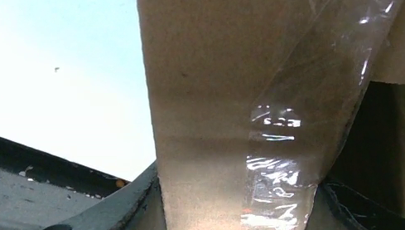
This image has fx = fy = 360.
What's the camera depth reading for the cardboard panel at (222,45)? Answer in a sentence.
The cardboard panel at (222,45) has a depth from the camera of 7.7 centimeters.
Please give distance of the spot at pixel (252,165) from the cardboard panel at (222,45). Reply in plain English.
Straight-line distance, the spot at pixel (252,165) to the cardboard panel at (222,45): 4.0 centimeters.
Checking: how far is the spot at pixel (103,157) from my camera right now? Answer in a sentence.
The depth at the spot at pixel (103,157) is 24.3 centimeters.
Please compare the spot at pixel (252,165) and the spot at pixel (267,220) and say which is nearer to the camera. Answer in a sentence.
Depth-wise, of the spot at pixel (252,165) and the spot at pixel (267,220), the nearer is the spot at pixel (267,220).
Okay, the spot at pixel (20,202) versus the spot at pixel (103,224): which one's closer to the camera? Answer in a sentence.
Between the spot at pixel (20,202) and the spot at pixel (103,224), the one closer to the camera is the spot at pixel (103,224).
